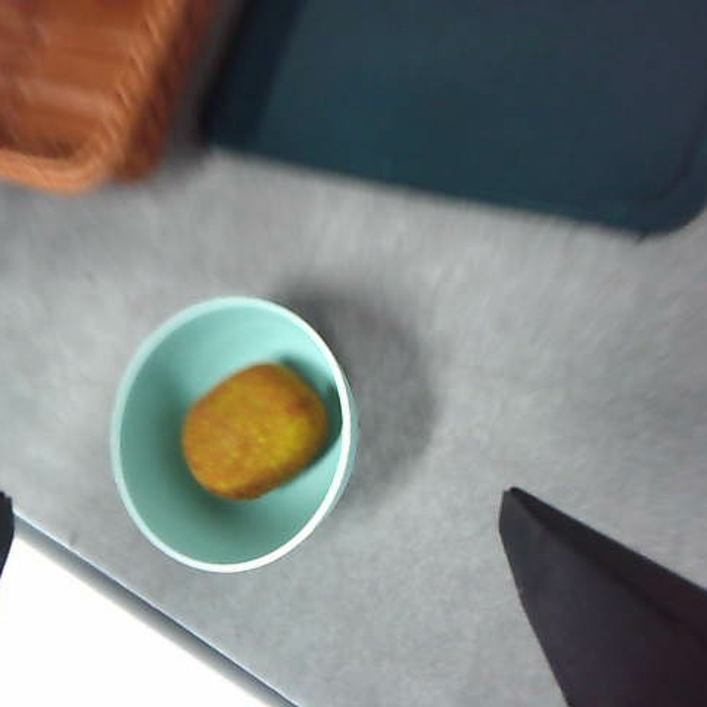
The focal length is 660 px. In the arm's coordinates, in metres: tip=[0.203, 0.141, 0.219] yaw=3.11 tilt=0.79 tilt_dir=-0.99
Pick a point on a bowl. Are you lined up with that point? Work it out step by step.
Bowl: pixel (161, 441)
Going straight down, the gripper lands at: (484, 521)
Error right in the image ≈ -0.146 m
Error up in the image ≈ 0.038 m
Image right, in the arm's axes = (cos(yaw), sin(yaw)) = (cos(3.11), sin(3.11)) = (-1.000, 0.032)
Image up, in the arm's axes = (-sin(yaw), cos(yaw)) = (-0.032, -1.000)
Move = error right × image right + error up × image up = -0.146 × (-1.000, 0.032) + 0.038 × (-0.032, -1.000) = (0.145, -0.043) m
Goal = tip + move = (0.203, 0.141) + (0.145, -0.043) = (0.348, 0.098) m
Distance to move = √(0.145² + (-0.043)²) = 0.151 m
Lined up (within 0.02 m)? 0.151 ≥ 0.02, so no
